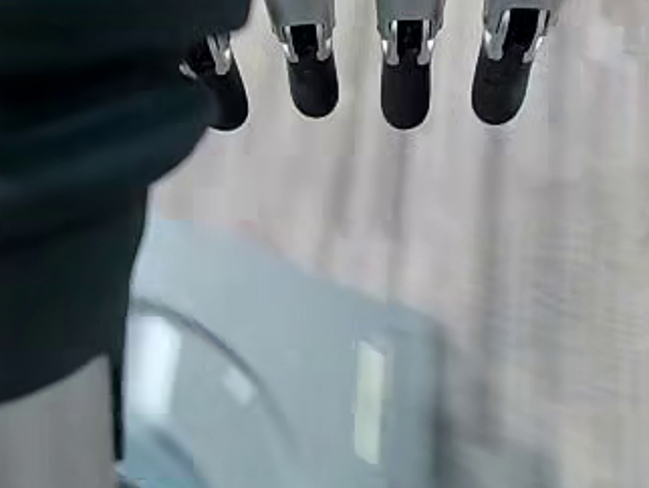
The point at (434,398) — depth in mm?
615 mm
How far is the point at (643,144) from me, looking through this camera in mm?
608 mm
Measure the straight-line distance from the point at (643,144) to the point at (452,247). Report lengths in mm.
213 mm
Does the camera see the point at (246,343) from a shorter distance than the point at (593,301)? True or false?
true
